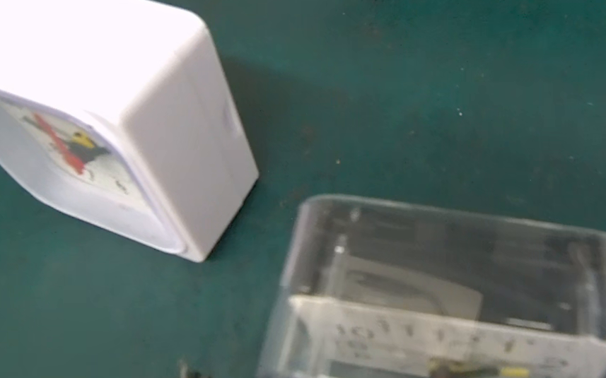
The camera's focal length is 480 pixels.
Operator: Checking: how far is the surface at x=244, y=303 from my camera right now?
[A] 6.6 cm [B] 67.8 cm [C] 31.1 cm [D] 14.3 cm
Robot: D
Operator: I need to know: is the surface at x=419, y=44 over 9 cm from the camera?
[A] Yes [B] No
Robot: A
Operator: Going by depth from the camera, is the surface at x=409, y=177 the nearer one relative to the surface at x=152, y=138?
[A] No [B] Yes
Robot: A
